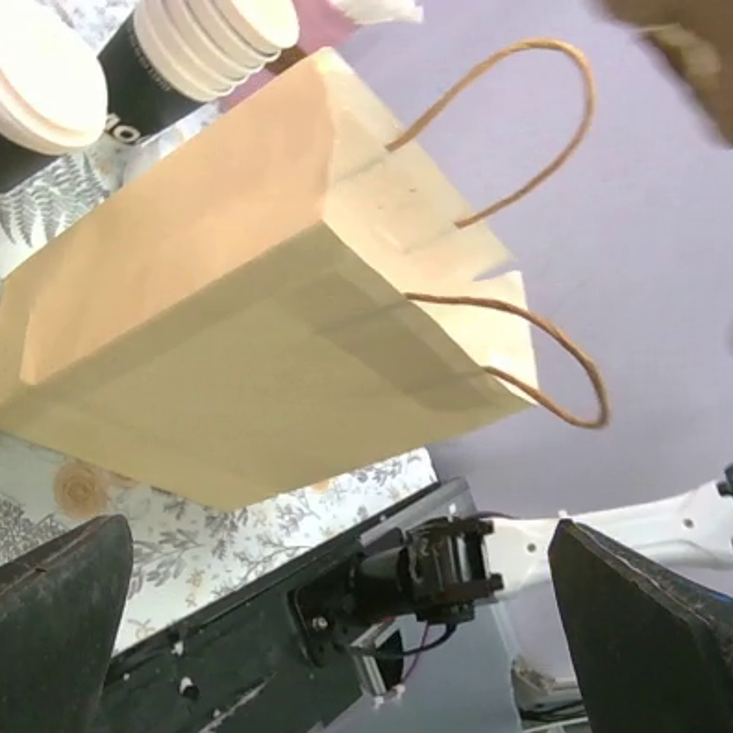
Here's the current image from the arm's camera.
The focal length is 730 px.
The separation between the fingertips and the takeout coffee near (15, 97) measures 355 mm.
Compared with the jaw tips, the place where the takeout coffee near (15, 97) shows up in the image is higher.
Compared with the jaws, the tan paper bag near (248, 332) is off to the left.
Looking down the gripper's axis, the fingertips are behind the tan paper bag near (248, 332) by 190 mm.
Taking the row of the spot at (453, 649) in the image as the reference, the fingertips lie above it.
